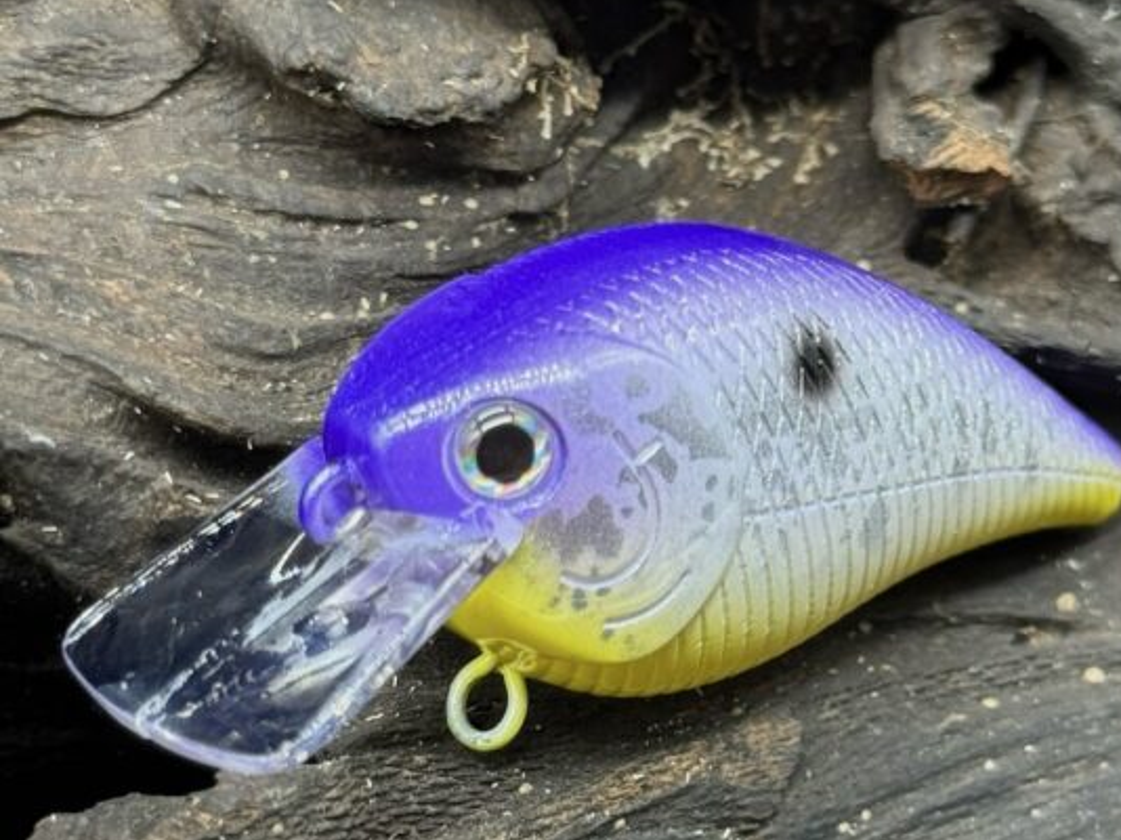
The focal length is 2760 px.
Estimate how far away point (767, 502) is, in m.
0.198
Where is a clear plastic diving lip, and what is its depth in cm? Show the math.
Pixel: (273, 622)
Edges: (93, 694), (513, 526)
Size in the image = √((513 - 93)² + (694 - 526)²) = 452 px
Real size ≈ 3.1 cm
Distance = focal length · real size / size in the image = 2760 · 3.1 / 452 = 18.9 cm
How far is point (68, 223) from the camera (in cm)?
20.9
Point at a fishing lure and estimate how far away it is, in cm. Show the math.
Pixel: (595, 492)
Edges: (66, 643), (1031, 374)
Size in the image = √((1031 - 66)² + (643 - 374)²) = 1002 px
Real size ≈ 7.0 cm
Distance = focal length · real size / size in the image = 2760 · 7.0 / 1002 = 19.3 cm
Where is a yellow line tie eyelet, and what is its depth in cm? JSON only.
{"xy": [511, 706], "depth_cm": 19.8}
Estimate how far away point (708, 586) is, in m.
0.196
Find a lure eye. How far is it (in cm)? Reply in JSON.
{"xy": [504, 450], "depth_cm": 18.9}
